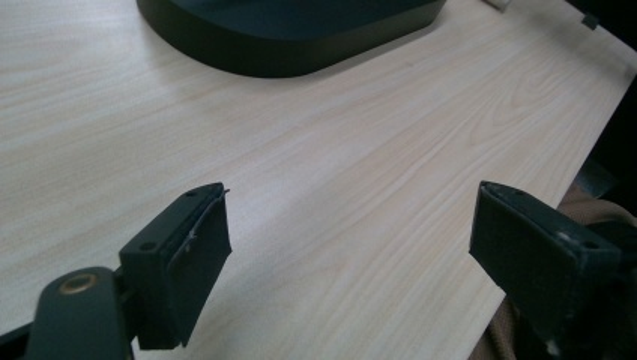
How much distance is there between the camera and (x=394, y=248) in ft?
0.56

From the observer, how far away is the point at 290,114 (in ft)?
0.65

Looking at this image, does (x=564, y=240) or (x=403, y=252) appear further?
(x=403, y=252)

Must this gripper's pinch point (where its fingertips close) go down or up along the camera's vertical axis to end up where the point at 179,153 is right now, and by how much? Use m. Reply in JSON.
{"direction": "up", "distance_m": 0.021}

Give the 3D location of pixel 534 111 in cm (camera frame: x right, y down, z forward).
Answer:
(18.8, -6.0, 28.3)

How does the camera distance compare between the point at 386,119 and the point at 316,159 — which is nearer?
the point at 316,159

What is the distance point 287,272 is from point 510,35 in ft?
1.18

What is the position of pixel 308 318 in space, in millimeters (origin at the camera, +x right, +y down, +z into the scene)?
(-4, 60, 140)

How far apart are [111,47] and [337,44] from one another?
133 mm

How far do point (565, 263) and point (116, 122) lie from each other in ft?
0.60

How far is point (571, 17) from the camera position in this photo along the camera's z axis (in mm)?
439

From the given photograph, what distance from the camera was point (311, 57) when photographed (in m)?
0.21

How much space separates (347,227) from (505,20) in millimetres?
347

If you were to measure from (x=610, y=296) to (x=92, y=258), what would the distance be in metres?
0.16

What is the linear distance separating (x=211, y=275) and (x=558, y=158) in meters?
0.28

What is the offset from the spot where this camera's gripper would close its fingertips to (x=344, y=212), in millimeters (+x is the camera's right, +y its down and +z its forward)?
(4, 9, 59)

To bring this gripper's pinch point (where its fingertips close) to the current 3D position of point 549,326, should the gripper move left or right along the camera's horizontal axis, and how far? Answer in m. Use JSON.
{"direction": "right", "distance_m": 0.040}

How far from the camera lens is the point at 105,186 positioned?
143 mm

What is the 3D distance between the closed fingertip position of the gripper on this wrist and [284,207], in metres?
0.06

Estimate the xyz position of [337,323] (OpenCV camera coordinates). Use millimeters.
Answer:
(8, 63, 143)

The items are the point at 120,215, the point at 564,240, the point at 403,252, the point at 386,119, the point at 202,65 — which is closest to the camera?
the point at 564,240

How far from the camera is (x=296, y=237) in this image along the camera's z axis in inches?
6.19

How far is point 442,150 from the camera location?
8.67 inches

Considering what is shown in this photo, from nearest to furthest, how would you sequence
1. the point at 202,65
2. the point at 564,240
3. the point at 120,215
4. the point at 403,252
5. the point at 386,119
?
the point at 564,240 < the point at 120,215 < the point at 403,252 < the point at 202,65 < the point at 386,119

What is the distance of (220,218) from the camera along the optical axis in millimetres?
93

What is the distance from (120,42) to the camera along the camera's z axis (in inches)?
7.30

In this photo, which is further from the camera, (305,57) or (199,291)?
(305,57)
